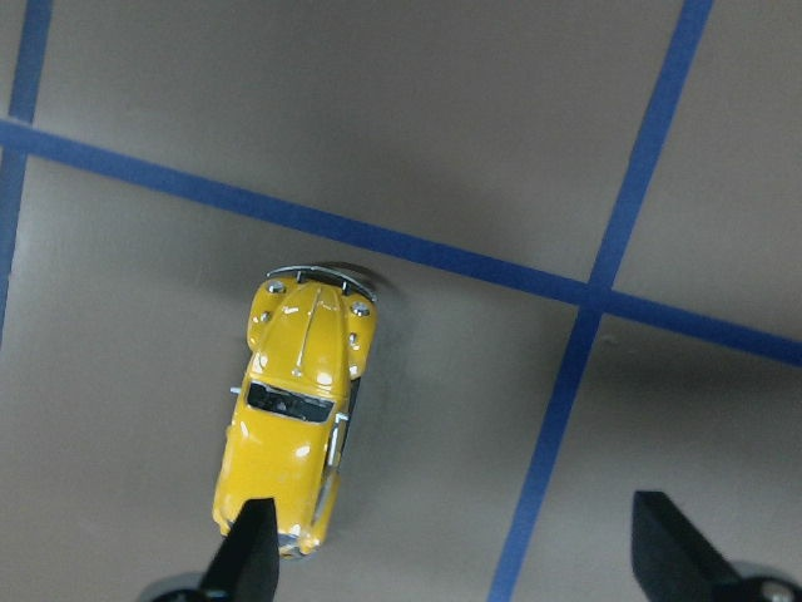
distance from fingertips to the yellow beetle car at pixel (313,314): 9.0 centimetres
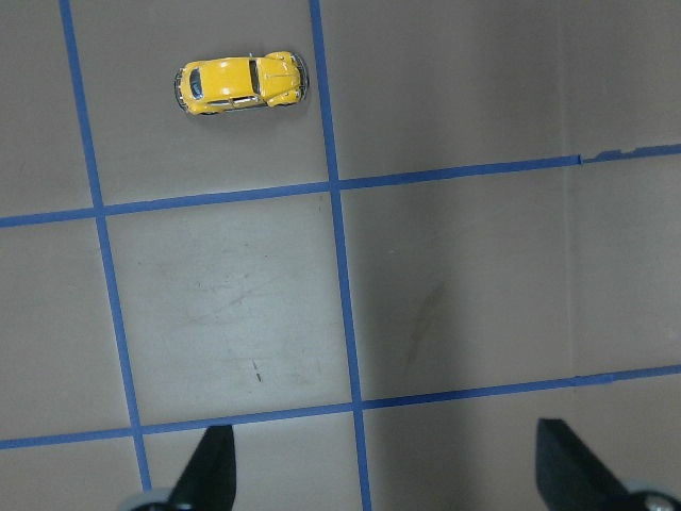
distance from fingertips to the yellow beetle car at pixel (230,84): 38.4 centimetres
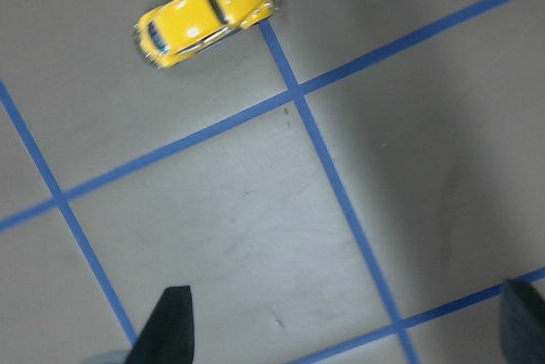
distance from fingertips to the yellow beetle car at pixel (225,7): 29.0 centimetres
